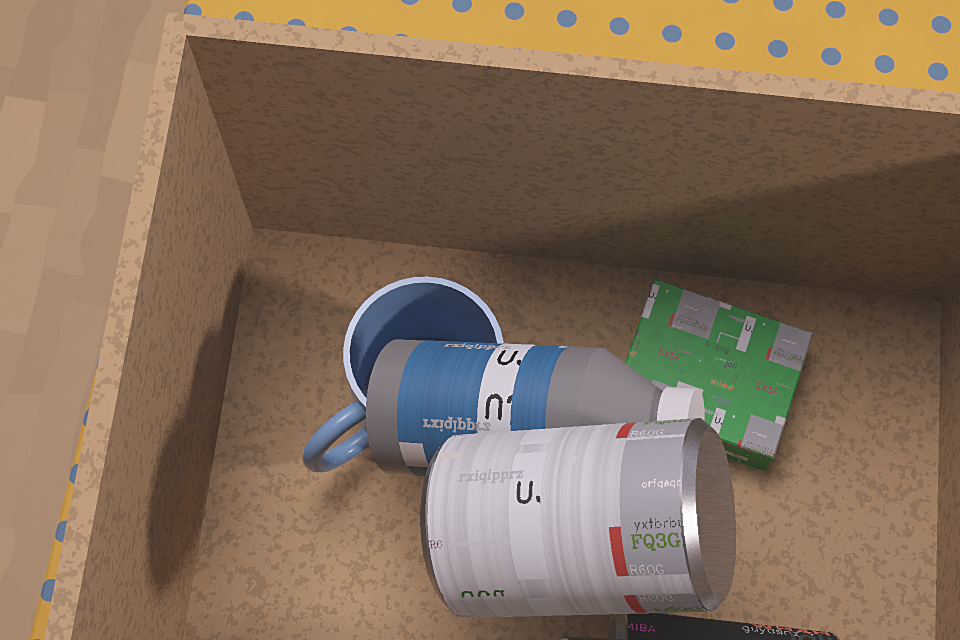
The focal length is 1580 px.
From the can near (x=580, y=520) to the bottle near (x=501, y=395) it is 9.5 cm.
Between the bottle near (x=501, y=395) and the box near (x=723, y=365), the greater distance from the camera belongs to the box.
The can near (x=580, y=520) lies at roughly 58.7 cm from the camera.
